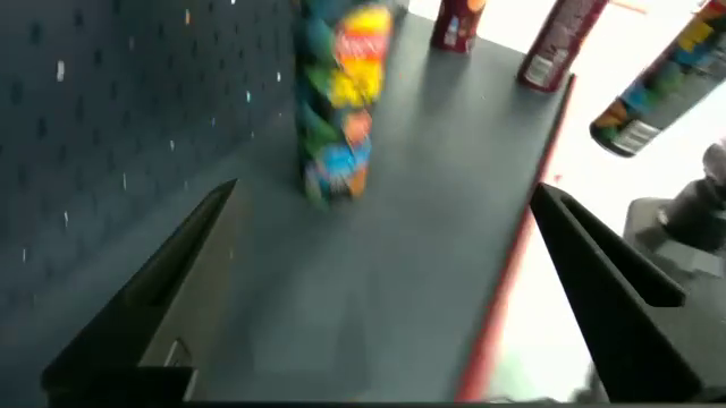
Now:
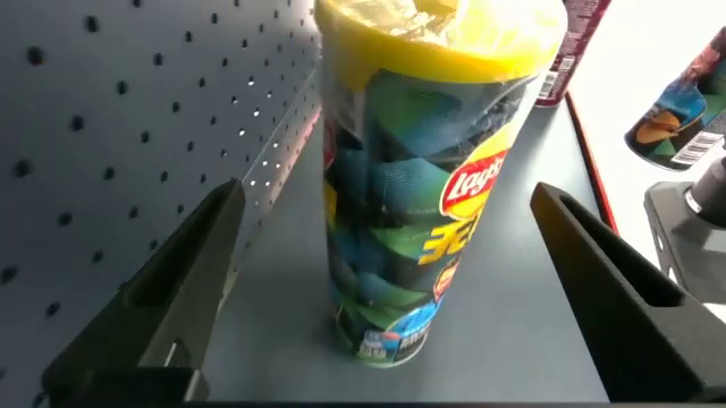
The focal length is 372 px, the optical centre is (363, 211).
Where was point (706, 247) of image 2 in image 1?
[658, 252]
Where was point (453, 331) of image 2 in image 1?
[375, 201]
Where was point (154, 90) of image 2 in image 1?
out of view
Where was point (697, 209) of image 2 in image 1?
[665, 221]
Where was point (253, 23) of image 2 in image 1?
out of view
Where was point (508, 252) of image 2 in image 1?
[442, 172]
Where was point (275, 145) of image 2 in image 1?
hidden
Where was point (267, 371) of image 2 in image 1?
[246, 186]
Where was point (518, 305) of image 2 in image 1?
[429, 201]
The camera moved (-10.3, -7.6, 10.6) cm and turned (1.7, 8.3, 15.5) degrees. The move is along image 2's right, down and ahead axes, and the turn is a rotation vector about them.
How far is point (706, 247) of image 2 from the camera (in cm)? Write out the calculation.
Same point in image 1: (658, 252)
Lens distortion: small
Without the rotation = (658, 252) rotated by (-1.7, -8.3, -15.5) degrees = (581, 193)
Disparity in x = 581 - 706 = -125 px
Pixels from centre = 581 - 363 = 218 px
Depth = (focal length × move right - pixels from centre × move ahead) / disparity = (372 × (-10.3) - 218 × 10.6) / (-125) = (-3831.6 - 2310.8) / (-125) = -6142.4 / (-125) = 49.1 cm
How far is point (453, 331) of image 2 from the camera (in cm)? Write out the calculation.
Same point in image 1: (375, 201)
Lens distortion: small
Without the rotation = (375, 201) rotated by (-1.7, -8.3, -15.5) degrees = (320, 216)
Disparity in x = 320 - 453 = -133 px
Pixels from centre = 320 - 363 = -43 px
Depth = (focal length × move right - pixels from centre × move ahead) / disparity = (372 × (-10.3) - (-43) × 10.6) / (-133) = (-3831.6 - (-455.8)) / (-133) = -3375.8 / (-133) = 25.4 cm
